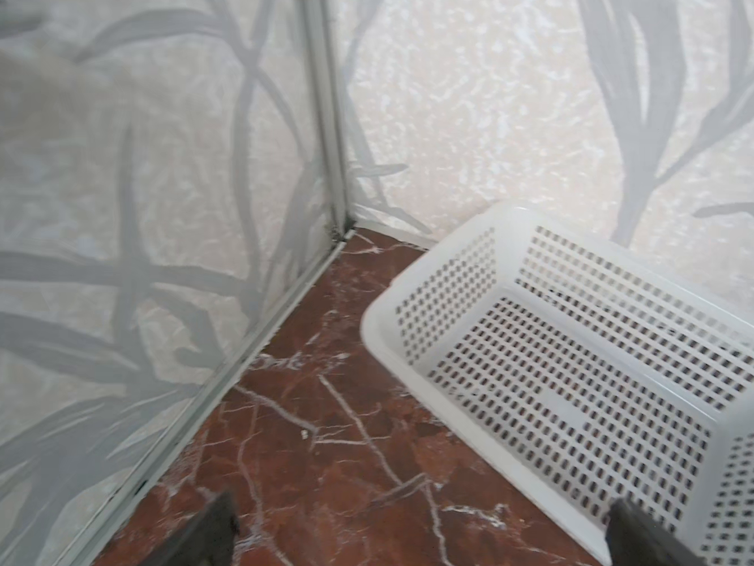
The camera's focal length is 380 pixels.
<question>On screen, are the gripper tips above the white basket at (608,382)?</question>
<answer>No.</answer>
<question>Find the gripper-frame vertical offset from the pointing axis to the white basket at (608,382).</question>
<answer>The gripper should go 0.176 m down.</answer>
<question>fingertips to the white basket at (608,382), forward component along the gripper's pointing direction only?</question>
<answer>About 0.280 m along the axis.</answer>
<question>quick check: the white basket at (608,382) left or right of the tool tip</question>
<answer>Right, judging by the image.</answer>
